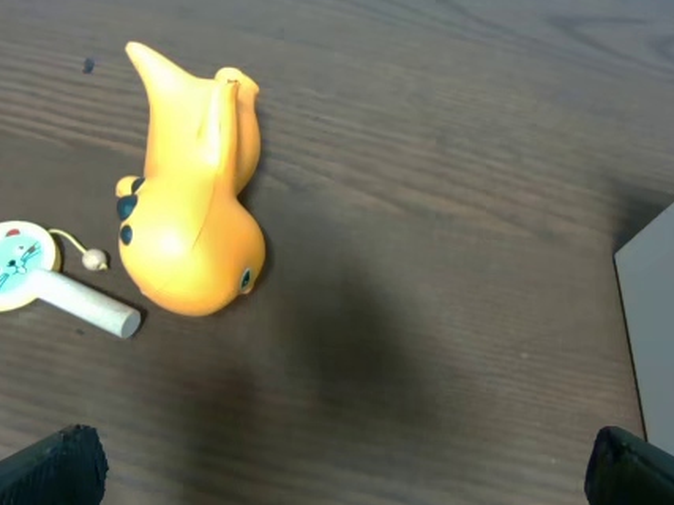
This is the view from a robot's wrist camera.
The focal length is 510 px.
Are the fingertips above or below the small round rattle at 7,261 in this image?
below

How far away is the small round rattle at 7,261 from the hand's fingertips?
about 23.9cm

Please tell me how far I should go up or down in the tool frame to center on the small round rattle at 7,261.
down 3.7cm

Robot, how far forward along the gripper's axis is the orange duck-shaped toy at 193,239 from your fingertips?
about 13.3cm

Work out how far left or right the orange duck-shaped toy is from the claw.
left 6.2cm

